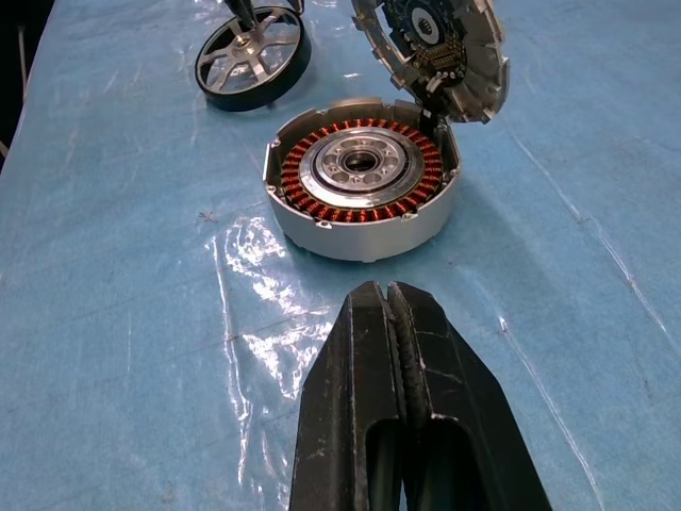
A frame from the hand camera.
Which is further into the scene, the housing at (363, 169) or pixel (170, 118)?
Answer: pixel (170, 118)
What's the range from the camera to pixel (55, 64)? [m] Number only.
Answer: 0.353
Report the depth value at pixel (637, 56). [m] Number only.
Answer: 0.281
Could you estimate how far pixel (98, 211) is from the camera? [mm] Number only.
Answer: 231
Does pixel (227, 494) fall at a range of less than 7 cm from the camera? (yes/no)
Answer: no
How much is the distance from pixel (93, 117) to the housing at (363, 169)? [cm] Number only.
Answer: 21.4
